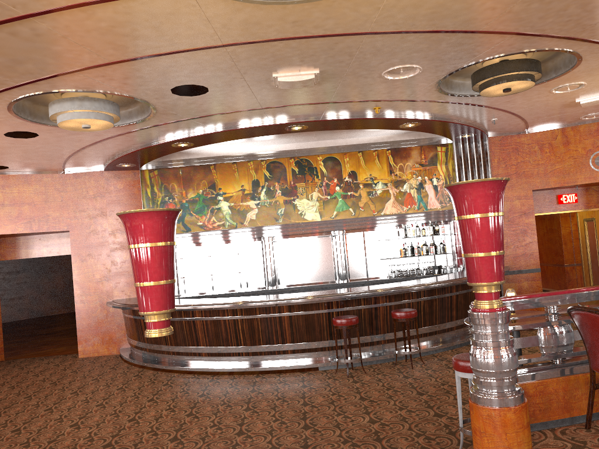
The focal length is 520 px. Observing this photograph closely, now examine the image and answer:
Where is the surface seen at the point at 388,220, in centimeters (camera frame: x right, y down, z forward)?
(177, -23, 1031)

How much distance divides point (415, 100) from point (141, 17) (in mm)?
4207

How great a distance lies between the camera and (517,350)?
4442 millimetres

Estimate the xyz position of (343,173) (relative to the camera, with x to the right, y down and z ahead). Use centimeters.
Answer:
(87, -117, 1037)

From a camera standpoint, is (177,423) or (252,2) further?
(177,423)

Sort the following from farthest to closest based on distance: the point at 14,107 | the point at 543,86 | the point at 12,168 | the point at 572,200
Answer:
the point at 572,200, the point at 12,168, the point at 543,86, the point at 14,107

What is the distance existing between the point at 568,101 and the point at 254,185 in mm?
5669

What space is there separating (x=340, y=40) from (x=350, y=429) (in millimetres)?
3615

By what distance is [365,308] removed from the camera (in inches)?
292

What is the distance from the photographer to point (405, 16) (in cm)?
441

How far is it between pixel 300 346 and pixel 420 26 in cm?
455

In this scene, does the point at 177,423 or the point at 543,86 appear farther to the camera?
the point at 543,86

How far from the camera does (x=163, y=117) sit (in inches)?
270

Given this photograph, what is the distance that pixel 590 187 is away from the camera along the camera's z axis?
1055cm

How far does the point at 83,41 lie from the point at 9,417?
4.61 meters

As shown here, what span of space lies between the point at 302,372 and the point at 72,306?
1670cm

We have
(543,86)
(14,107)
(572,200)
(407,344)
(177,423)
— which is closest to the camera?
(177,423)

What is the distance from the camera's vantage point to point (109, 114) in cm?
624

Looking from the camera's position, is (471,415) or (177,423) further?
(177,423)

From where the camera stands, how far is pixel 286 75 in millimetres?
5579

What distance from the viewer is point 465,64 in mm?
5787

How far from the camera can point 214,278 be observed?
1049 cm

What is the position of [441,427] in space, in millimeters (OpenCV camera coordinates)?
(1285, 1764, 4680)
